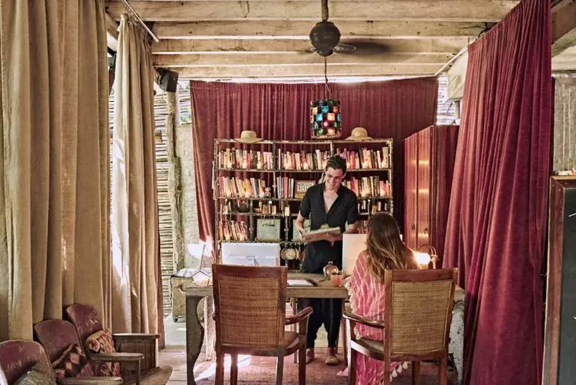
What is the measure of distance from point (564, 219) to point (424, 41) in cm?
362

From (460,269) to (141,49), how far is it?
3.45m

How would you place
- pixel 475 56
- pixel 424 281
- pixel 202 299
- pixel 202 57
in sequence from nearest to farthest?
pixel 424 281 < pixel 202 299 < pixel 475 56 < pixel 202 57

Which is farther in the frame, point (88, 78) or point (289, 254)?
point (289, 254)

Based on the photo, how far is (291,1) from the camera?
17.0ft

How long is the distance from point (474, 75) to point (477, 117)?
532mm

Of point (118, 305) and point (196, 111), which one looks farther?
point (196, 111)

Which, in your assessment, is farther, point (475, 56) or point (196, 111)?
point (196, 111)

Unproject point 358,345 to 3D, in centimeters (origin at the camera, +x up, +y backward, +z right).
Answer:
(-103, -395, 47)

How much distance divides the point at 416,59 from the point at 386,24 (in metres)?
1.08

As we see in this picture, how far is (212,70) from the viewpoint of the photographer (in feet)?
24.2

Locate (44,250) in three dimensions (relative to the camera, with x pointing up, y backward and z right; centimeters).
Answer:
(-30, -297, -125)

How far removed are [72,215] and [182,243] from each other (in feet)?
16.6

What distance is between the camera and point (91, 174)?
11.9ft

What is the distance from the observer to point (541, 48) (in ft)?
13.6

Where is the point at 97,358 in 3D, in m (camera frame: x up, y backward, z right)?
(-0.89, -3.08, -1.02)

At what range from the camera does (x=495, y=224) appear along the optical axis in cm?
423

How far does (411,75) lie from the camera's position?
7.90 m

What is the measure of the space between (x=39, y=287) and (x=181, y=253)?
5430 millimetres

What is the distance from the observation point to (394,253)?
413 centimetres

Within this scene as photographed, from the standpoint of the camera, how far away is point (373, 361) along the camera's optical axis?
4.19 meters

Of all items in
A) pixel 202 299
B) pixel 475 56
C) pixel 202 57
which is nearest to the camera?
pixel 202 299

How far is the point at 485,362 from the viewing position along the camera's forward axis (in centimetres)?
416
